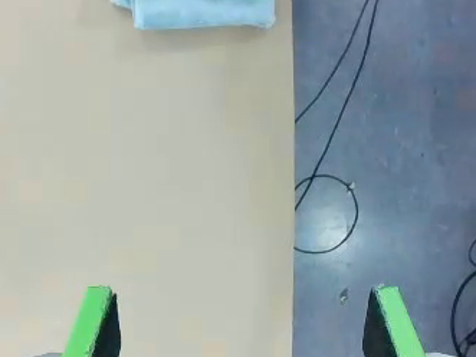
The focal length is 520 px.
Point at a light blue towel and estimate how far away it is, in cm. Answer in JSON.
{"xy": [160, 5], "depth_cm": 51.8}
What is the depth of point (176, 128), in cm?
56.2
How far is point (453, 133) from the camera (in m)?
1.526
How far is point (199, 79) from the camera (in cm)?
56.0
